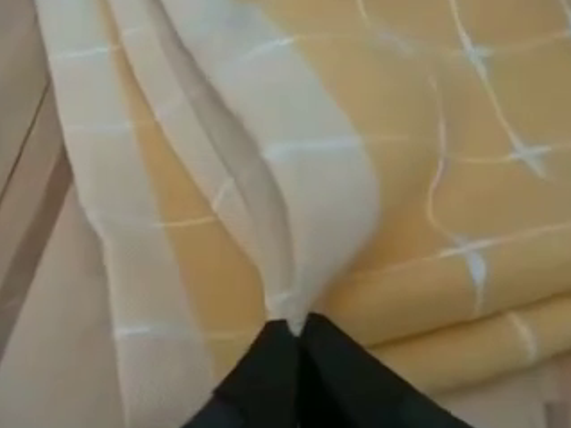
Query: closer to camera: the spot at x=385, y=303 or the spot at x=224, y=42?
Result: the spot at x=385, y=303
Query: The spot at x=138, y=86 — depth in inches?
Result: roughly 6.7 inches
Query: Camera distance of the spot at x=97, y=156 in inches?
Result: roughly 6.2 inches
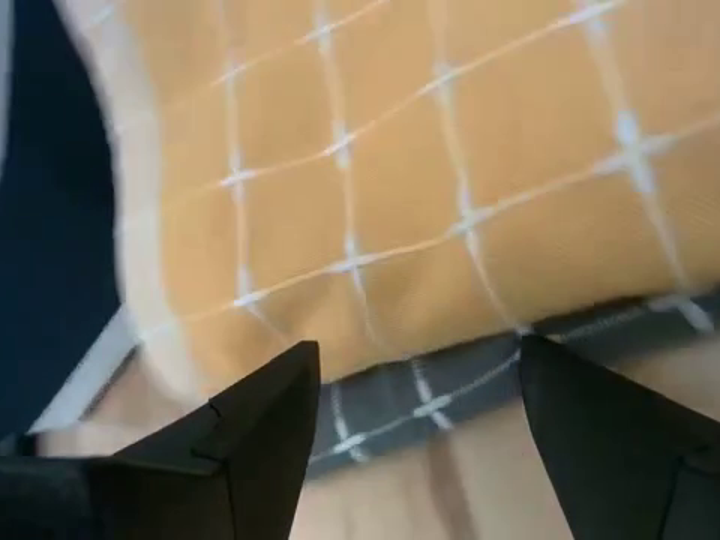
Query: The spot at x=657, y=422 — depth in inches?
Result: roughly 2.5 inches
Query: Camera distance of the spot at x=284, y=462 in inches?
Result: roughly 3.0 inches
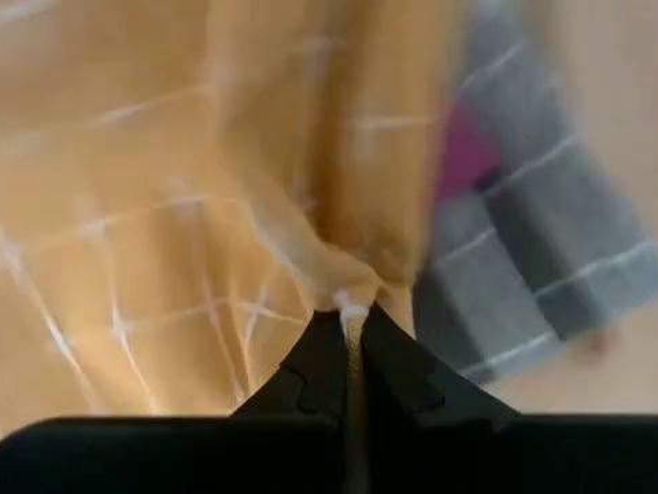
Query: The spot at x=458, y=180 — depth in inches?
Result: roughly 6.5 inches
Query: Camera distance of the spot at x=653, y=33 in inches?
Result: roughly 6.2 inches
